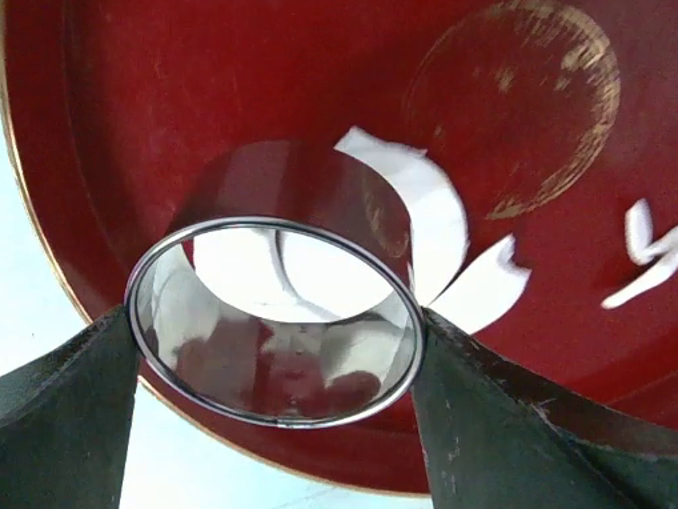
Check which of the spot at pixel (x=616, y=199) and the spot at pixel (x=268, y=100) is farther from the camera.
A) the spot at pixel (x=616, y=199) B) the spot at pixel (x=268, y=100)
=> A) the spot at pixel (x=616, y=199)
Between the spot at pixel (x=163, y=423) and the spot at pixel (x=616, y=199), what's the distance?
A) 41.6 cm B) 60.3 cm C) 19.7 cm D) 28.6 cm
=> C) 19.7 cm
Which is further into the scene, the spot at pixel (x=1, y=51) or the spot at pixel (x=361, y=440)?
A) the spot at pixel (x=361, y=440) B) the spot at pixel (x=1, y=51)
=> A) the spot at pixel (x=361, y=440)
please estimate depth for the spot at pixel (x=518, y=253)
A) 13.6 cm B) 21.8 cm
=> B) 21.8 cm
Not the pixel distance, the real one: how far is the spot at pixel (x=361, y=440) from the spot at pixel (x=268, y=100)?
A) 7.4 cm B) 14.3 cm
=> B) 14.3 cm
Could you estimate how far the spot at pixel (x=163, y=423) is from the camera?
A) 61.5 cm B) 98.6 cm C) 38.4 cm D) 24.0 cm
=> D) 24.0 cm
